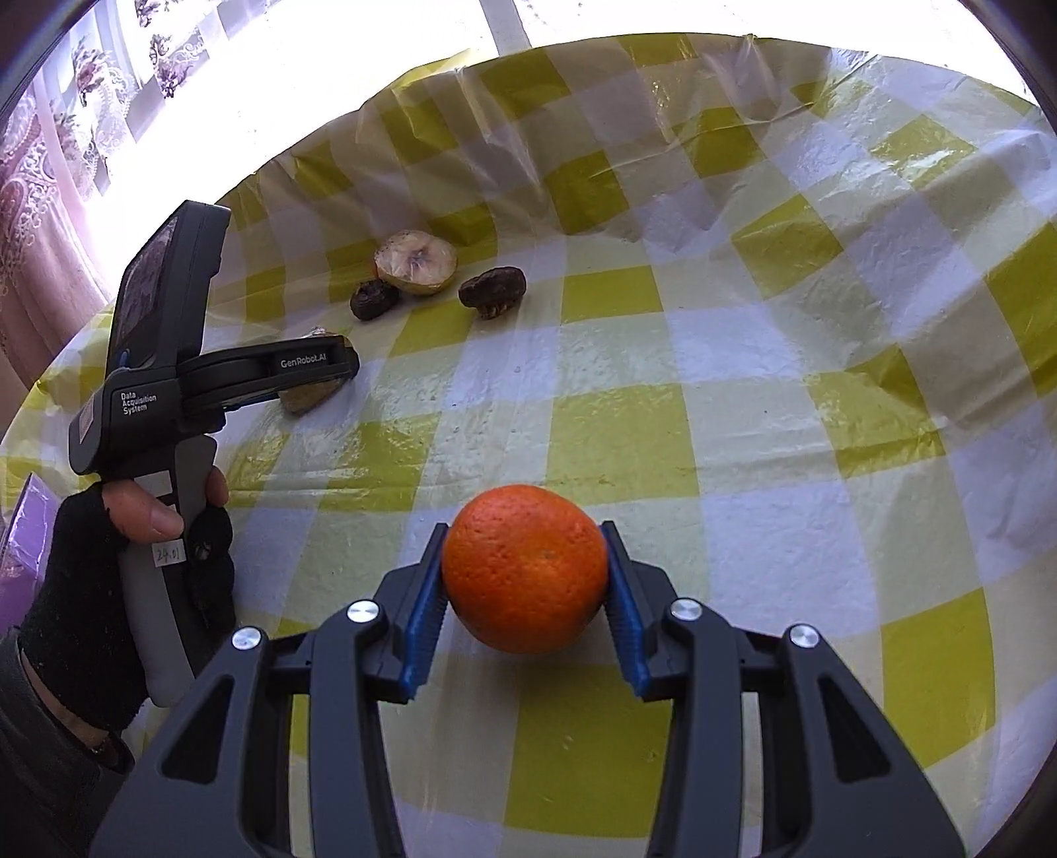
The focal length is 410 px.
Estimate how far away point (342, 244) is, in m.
0.331
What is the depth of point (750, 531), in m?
0.118
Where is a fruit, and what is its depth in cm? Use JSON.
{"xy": [413, 260], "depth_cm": 28.0}
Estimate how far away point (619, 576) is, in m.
0.092
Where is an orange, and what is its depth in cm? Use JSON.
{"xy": [522, 558], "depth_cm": 9.0}
